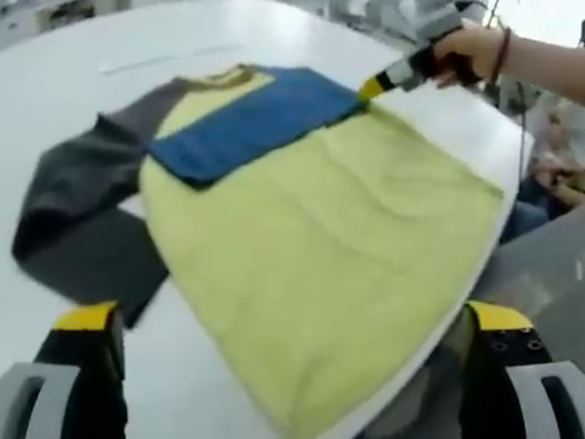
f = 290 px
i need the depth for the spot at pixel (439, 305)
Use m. 0.208m.
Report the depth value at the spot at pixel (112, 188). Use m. 0.226m.
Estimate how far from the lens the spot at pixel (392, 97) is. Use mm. 447mm.
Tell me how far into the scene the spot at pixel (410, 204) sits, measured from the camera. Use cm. 27.9cm.
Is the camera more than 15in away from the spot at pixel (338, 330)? No.
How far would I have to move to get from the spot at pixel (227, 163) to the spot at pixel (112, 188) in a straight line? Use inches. 4.5in.
